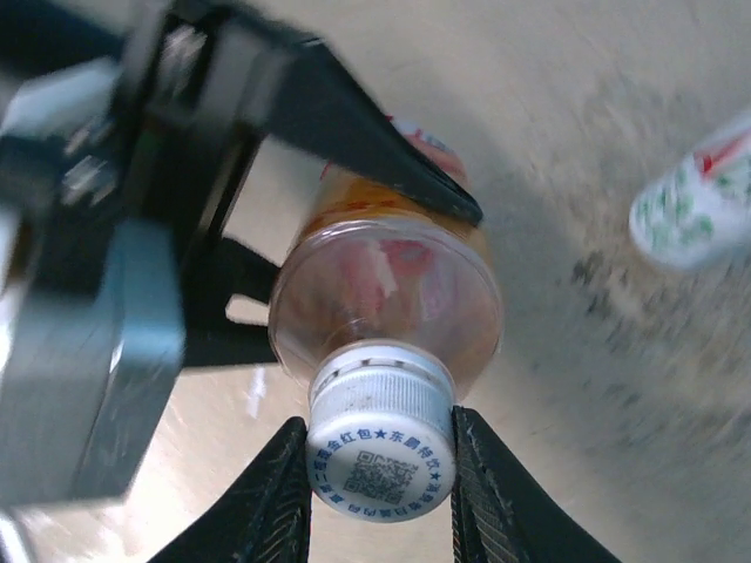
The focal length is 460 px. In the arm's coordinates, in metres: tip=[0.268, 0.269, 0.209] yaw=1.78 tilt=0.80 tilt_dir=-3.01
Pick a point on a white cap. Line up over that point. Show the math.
White cap: at (378, 469)
Spot straight below the gripper: (360, 430)
Error right in the image ≈ -0.001 m
Error up in the image ≈ -0.006 m
Image right, in the arm's axes = (cos(yaw), sin(yaw)) = (cos(1.78), sin(1.78)) = (-0.208, 0.978)
Image up, in the arm's axes = (-sin(yaw), cos(yaw)) = (-0.978, -0.208)
Move = error right * image right + error up * image up = -0.001 * (-0.208, 0.978) + (-0.006) * (-0.978, -0.208) = (0.006, 0.000) m
New position = tip + move = (0.268, 0.269) + (0.006, 0.000) = (0.274, 0.269) m
Length of the move = sqrt(0.006^2 + 0.000^2) = 0.006 m
Already lined up (within 0.02 m)? 0.006 < 0.02, so yes
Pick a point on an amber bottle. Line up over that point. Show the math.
Amber bottle: at (387, 299)
Spot straight below the gripper: (360, 430)
Error right in the image ≈ 0.002 m
Error up in the image ≈ 0.030 m
Image right, in the arm's axes = (cos(yaw), sin(yaw)) = (cos(1.78), sin(1.78)) = (-0.208, 0.978)
Image up, in the arm's axes = (-sin(yaw), cos(yaw)) = (-0.978, -0.208)
Move = error right * image right + error up * image up = 0.002 * (-0.208, 0.978) + 0.030 * (-0.978, -0.208) = (-0.030, -0.004) m
New position = tip + move = (0.268, 0.269) + (-0.030, -0.004) = (0.238, 0.265) m
Length of the move = sqrt((-0.030)^2 + (-0.004)^2) = 0.030 m
Already lined up (within 0.02 m)? 0.030 >= 0.02, so no
